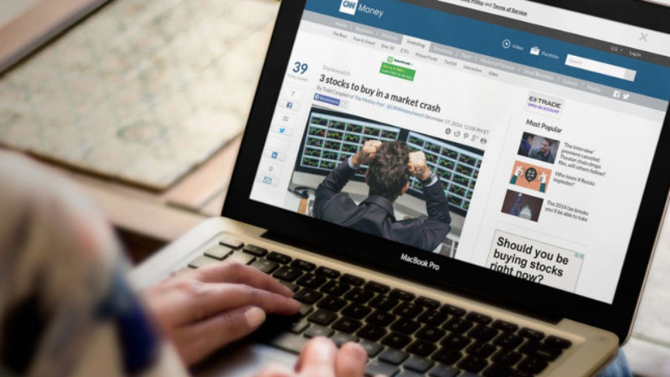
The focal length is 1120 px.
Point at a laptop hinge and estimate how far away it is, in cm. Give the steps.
Position in the image: (448, 289)
Edge pixels: (263, 233), (558, 321)
Apparent span = sqrt((558 - 263)^2 + (321 - 233)^2) = 308 px
Actual span ≈ 24.0 cm
Depth = focal length * actual span / apparent span = 1120 * 24.0 / 308 = 87.3 cm
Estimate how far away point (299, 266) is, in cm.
86.3
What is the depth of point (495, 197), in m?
0.867
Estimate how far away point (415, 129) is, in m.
0.880
